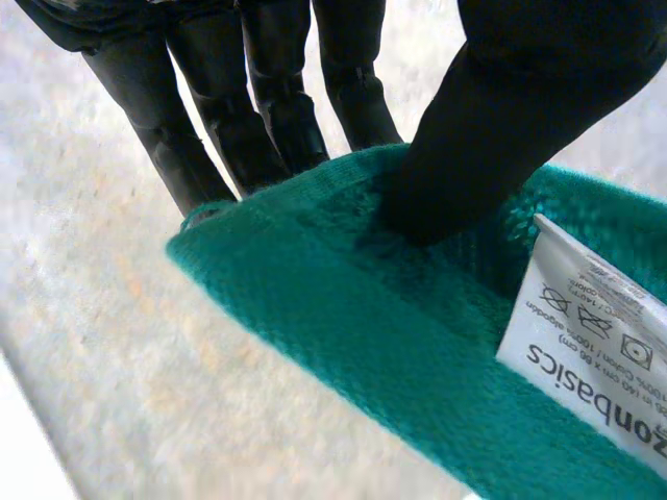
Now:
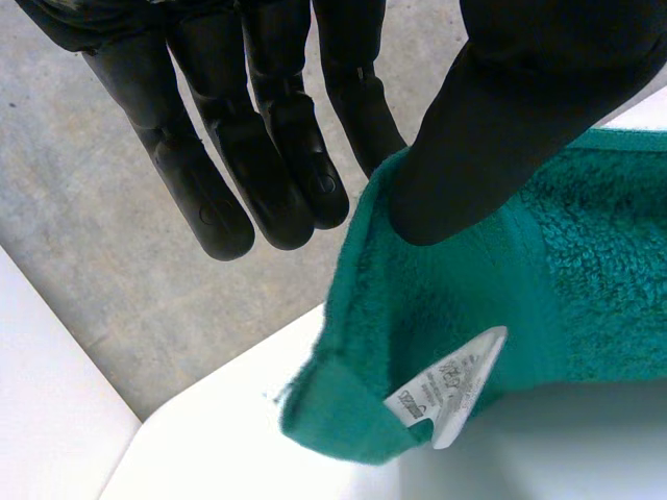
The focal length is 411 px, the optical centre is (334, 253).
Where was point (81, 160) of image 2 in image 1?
[169, 431]
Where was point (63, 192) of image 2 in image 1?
[150, 461]
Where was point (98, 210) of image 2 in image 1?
[179, 477]
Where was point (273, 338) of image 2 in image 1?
out of view
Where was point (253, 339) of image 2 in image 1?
out of view
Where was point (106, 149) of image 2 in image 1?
[192, 419]
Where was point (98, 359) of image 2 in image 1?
out of view
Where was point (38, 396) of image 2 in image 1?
out of view
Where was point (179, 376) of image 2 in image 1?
out of view
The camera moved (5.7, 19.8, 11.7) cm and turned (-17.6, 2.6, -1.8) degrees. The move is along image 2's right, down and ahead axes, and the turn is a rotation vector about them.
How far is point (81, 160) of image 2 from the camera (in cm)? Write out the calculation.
In image 1: (169, 431)
Lens distortion: small
Corrected for the turn = (169, 431) rotated by (17.6, -2.6, 1.8) degrees = (157, 292)
Shift in y = 292 - 160 = 132 px
Pixels from centre = 292 - 253 = 39 px
Depth = (focal length × move down - pixels from centre × move ahead) / shift = (411 × 19.8 - 39 × 11.7) / 132 = (8137.8 - 456.3) / 132 = 7681.5 / 132 = 58.2 cm
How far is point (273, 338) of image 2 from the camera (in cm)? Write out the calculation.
In image 1: out of view, so can't triangulate
Depth ≈ 62.2 cm
